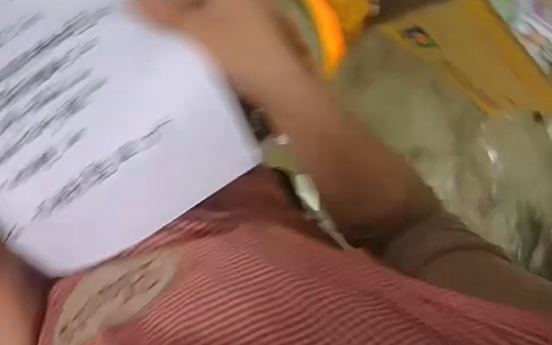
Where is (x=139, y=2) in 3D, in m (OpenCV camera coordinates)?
(-0.082, -0.104, 0.236)

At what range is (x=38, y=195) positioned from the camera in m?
0.253

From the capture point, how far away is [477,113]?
5.535 feet

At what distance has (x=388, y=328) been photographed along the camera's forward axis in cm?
19.3

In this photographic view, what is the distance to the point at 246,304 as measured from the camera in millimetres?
221

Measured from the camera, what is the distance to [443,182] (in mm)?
1769

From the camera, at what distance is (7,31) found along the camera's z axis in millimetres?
200

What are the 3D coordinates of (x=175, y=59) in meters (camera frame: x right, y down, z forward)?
(-0.063, -0.072, 0.259)

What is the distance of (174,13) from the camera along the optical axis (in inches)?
9.76

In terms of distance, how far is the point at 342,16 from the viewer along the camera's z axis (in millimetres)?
644

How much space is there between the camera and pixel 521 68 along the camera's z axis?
4.773 ft
